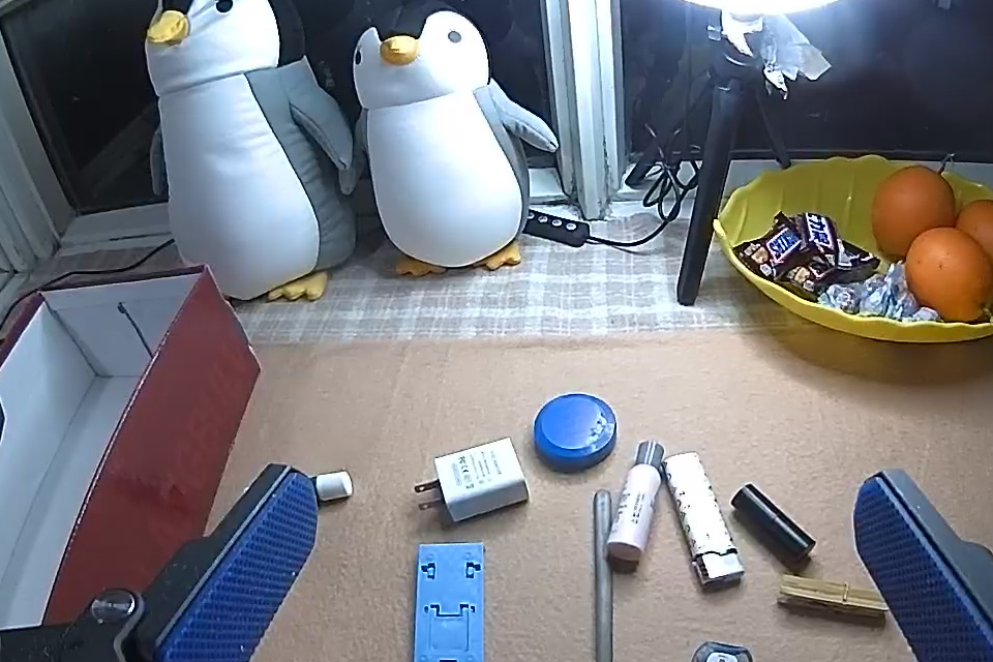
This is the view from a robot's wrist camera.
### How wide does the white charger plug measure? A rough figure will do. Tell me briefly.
38 mm

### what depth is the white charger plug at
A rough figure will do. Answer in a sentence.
It's 347 mm away.

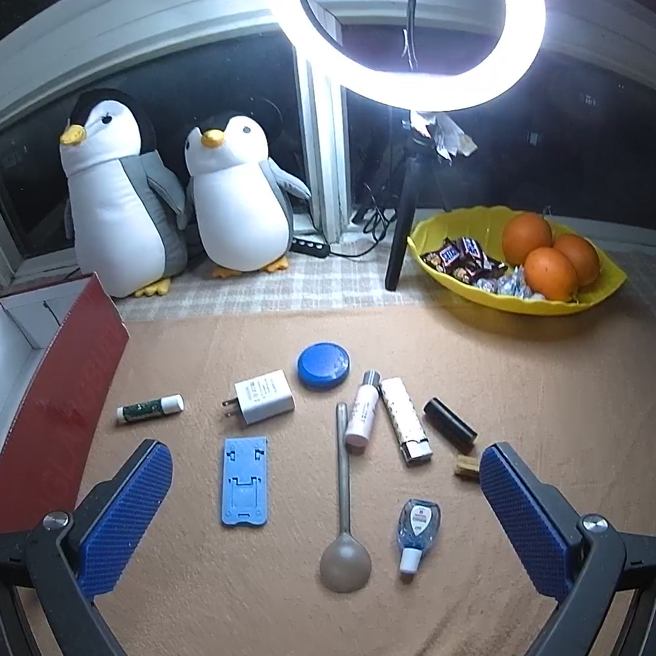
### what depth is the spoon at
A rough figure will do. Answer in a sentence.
It's 227 mm away.

